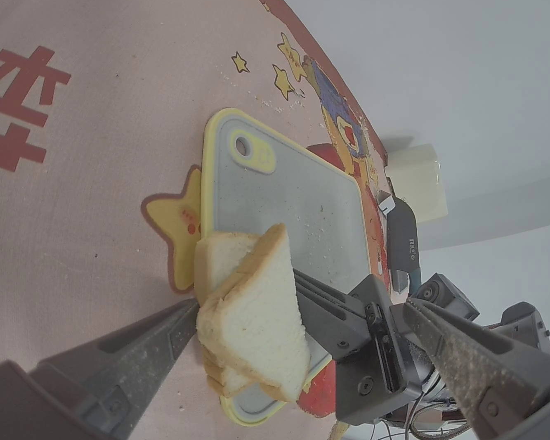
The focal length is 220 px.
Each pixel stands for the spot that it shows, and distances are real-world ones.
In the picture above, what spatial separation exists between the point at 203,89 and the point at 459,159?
101.8cm

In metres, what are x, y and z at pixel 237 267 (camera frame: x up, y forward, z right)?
(-0.022, 0.098, -0.017)

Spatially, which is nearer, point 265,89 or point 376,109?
point 265,89

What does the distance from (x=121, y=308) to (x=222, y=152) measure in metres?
0.096

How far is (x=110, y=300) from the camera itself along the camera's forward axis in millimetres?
74

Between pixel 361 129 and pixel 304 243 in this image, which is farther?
pixel 361 129

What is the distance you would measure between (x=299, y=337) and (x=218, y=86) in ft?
0.546

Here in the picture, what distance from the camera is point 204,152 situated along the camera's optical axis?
116 millimetres

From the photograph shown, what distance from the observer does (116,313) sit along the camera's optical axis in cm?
7.4

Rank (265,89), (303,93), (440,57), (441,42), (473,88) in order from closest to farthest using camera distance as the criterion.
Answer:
1. (265,89)
2. (303,93)
3. (441,42)
4. (440,57)
5. (473,88)

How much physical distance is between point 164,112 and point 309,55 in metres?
0.286

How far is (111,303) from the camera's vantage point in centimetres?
7.4

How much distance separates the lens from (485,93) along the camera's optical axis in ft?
1.148

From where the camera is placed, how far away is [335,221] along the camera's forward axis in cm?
23.1

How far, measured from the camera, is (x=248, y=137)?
14.3 cm

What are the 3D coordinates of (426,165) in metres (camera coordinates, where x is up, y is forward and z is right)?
(0.145, 0.491, 0.416)

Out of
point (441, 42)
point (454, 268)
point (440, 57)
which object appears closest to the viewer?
point (441, 42)

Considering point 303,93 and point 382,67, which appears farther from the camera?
point 382,67

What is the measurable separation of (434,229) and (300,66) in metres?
1.398

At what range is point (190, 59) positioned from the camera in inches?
4.47

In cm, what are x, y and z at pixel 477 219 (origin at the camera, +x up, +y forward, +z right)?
(-2.7, 100.4, 126.4)

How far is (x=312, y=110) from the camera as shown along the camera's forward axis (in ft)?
0.800

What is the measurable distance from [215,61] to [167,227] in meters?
0.122
